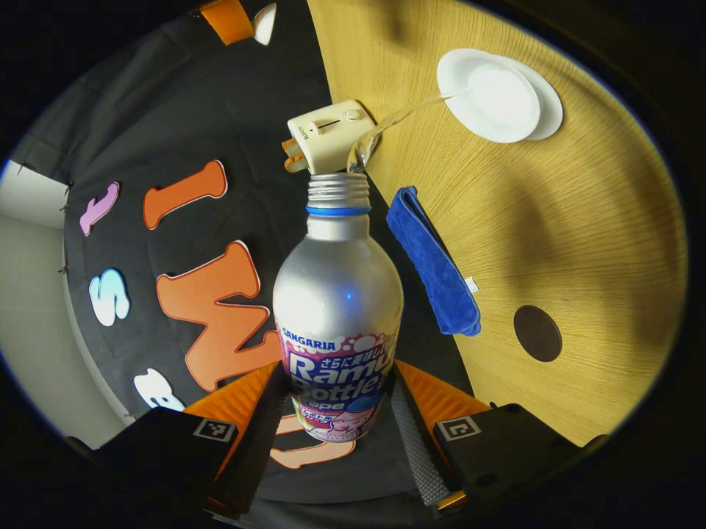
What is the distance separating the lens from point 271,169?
0.619 m

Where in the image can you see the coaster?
(537, 333)

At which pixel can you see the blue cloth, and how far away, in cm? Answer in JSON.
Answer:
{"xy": [434, 264], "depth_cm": 48.6}

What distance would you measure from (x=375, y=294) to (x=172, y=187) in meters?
0.774

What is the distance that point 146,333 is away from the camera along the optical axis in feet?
1.623

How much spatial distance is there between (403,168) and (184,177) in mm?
640

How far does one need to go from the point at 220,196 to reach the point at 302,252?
624 millimetres

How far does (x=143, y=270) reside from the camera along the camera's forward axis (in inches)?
20.00

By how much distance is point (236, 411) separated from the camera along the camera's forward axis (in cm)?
7.7

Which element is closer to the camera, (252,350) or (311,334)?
(311,334)

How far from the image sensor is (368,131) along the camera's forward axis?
1.449 ft

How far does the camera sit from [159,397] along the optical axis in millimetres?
454

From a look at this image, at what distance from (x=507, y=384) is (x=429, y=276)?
0.355m

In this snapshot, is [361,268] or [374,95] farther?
[374,95]

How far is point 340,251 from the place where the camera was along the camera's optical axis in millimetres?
96

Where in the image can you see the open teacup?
(490, 94)

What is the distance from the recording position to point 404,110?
33.0cm

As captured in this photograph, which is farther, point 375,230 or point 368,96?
point 375,230

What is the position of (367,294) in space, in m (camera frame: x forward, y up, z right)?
(0.093, -0.013, 0.006)

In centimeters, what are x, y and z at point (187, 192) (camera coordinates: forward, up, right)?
(54.6, 25.1, -48.7)

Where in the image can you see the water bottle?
(337, 308)
